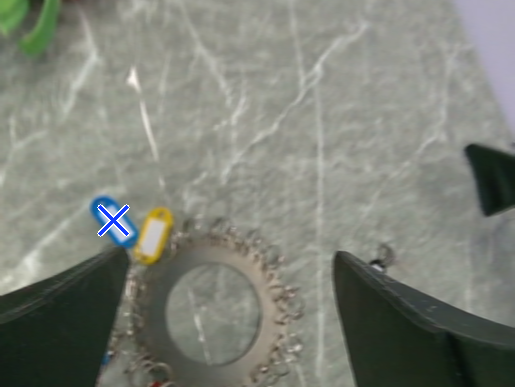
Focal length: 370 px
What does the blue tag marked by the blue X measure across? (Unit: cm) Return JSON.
{"estimate_cm": 2.0}

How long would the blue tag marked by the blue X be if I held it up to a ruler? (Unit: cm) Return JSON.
{"estimate_cm": 4.9}

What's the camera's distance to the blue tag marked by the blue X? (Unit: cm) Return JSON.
{"estimate_cm": 30.1}

